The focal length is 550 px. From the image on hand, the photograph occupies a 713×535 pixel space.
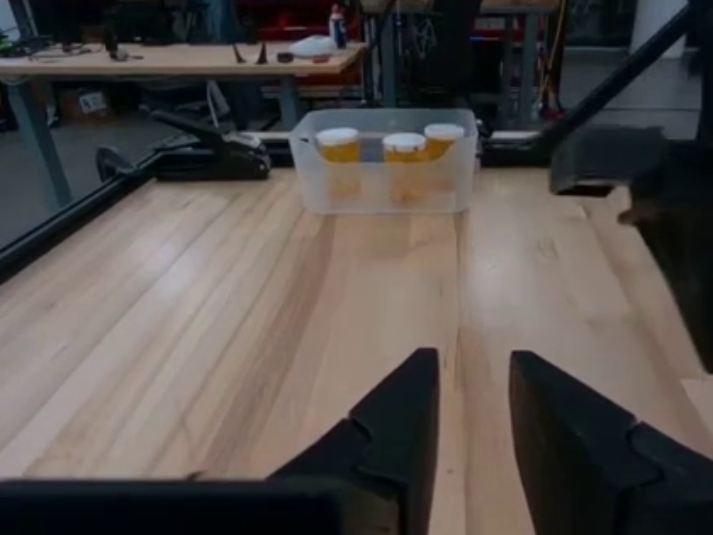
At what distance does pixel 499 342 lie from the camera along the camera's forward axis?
0.377 meters

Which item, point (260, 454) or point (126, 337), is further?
point (126, 337)

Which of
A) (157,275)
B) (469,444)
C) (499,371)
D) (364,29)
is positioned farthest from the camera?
(364,29)

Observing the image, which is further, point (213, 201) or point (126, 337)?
point (213, 201)

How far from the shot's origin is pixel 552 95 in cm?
330.1

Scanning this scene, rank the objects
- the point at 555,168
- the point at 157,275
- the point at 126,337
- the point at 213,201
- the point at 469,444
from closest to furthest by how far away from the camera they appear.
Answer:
the point at 555,168 → the point at 469,444 → the point at 126,337 → the point at 157,275 → the point at 213,201

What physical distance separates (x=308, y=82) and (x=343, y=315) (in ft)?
6.932

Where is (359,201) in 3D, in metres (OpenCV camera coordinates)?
(0.004, -0.070, 0.592)

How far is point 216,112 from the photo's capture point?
3.173 metres

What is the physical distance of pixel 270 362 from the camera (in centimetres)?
37.9

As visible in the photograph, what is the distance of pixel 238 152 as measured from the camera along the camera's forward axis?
72.3 cm

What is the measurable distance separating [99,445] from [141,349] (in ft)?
0.301

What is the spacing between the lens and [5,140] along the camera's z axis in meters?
4.308

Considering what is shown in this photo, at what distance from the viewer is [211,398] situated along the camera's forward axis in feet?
1.150

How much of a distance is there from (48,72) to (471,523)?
2.474m

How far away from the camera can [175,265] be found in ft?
1.709

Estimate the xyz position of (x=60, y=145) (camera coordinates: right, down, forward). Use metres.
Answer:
(-1.816, -0.753, 3.703)

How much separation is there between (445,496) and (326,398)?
0.103 m

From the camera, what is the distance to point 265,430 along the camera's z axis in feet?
1.054

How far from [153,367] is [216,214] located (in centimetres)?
27.3

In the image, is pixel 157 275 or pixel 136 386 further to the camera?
pixel 157 275

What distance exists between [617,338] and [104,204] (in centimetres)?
56.4

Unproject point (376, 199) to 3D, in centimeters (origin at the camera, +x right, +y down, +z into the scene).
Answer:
(2.2, -7.1, 58.7)
